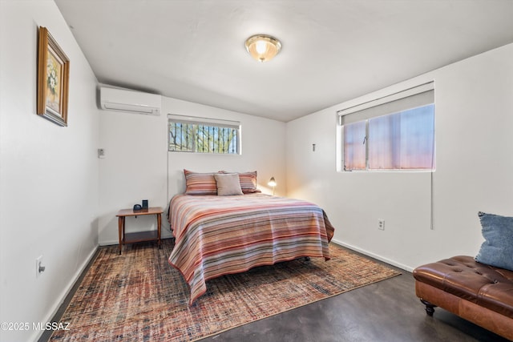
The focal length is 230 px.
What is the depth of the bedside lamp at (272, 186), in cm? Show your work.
Opposite edges: (273, 176), (273, 195)
Physical size ~ 36.5 cm
Size in pixels = 195 - 176 = 19 px
Distance from the camera = focal length * physical size / size in pixels = 230 * 36.5 / 19 = 441.8 cm
